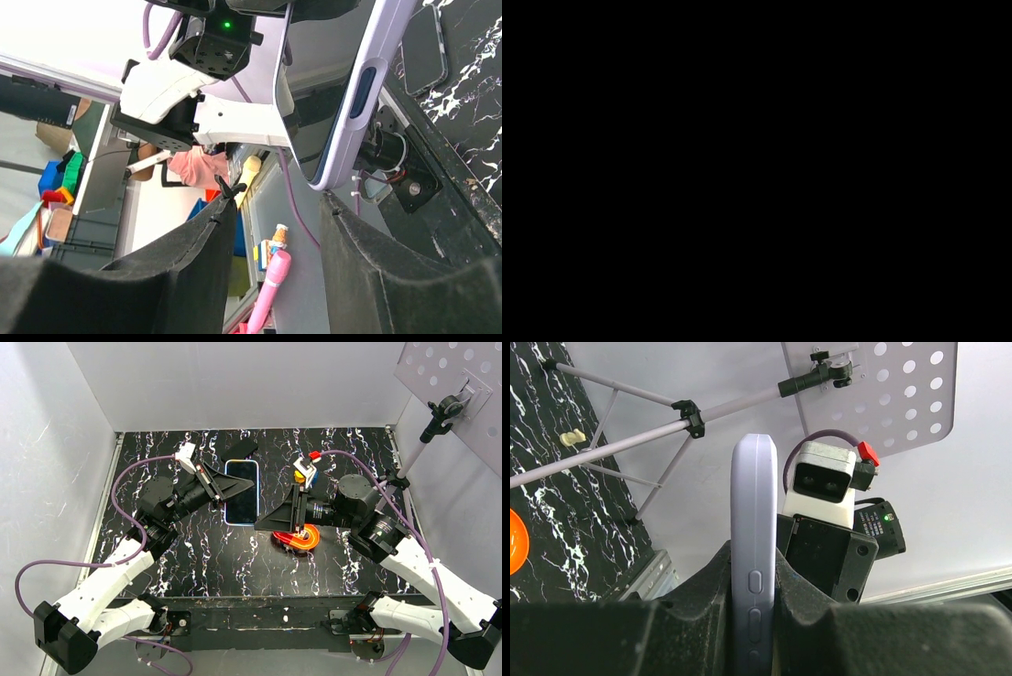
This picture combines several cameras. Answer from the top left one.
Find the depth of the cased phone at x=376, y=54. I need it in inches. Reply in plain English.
Depth: 4.1 inches.
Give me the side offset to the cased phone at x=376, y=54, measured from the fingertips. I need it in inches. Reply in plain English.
1.2 inches to the right or so.
